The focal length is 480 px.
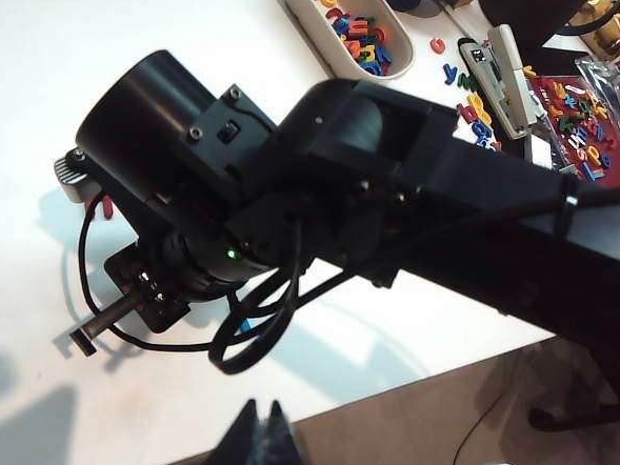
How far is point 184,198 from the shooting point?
213 mm

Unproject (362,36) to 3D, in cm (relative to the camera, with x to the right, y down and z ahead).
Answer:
(6.4, -24.0, 58.2)

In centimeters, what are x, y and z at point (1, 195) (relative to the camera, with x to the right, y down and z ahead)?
(-23.7, -2.9, 36.9)

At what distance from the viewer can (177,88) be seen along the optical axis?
20.7 centimetres

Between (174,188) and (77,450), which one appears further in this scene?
(77,450)

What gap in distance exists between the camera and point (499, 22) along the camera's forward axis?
0.767 meters

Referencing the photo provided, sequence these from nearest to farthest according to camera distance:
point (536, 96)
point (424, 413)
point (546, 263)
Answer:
point (546, 263), point (536, 96), point (424, 413)

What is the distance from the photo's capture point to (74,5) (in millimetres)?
449

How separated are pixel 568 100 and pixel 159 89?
77.3cm

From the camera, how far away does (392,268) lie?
0.566ft

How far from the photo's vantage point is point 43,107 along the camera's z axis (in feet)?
1.330

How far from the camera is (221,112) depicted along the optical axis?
20.8cm

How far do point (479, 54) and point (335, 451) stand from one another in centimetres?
88.5

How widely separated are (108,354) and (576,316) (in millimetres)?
324

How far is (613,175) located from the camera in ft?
2.509

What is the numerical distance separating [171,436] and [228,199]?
24.7 centimetres

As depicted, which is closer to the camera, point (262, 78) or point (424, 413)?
point (262, 78)

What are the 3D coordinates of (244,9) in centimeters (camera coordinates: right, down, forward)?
(-7.4, -25.4, 54.4)

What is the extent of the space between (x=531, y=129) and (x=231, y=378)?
55.2 centimetres

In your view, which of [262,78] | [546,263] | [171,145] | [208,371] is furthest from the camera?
[262,78]

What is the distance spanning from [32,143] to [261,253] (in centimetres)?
29.4

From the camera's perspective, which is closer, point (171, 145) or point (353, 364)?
point (171, 145)

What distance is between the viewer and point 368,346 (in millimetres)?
471
